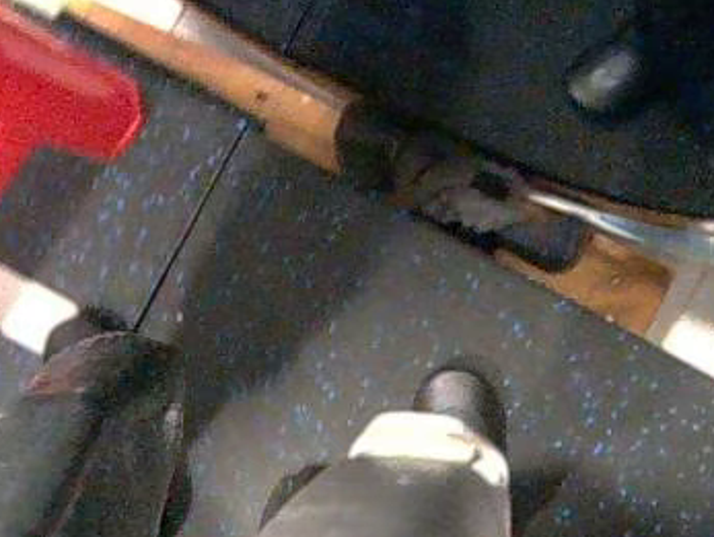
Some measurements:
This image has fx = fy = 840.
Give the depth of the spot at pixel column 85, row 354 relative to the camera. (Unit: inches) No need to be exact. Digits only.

3

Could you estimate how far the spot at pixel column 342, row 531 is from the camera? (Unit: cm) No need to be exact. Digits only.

18

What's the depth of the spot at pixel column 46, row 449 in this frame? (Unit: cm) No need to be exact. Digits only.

7

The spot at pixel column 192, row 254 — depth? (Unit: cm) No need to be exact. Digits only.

64

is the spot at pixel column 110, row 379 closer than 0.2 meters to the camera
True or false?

true

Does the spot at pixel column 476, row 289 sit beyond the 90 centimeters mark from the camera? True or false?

false

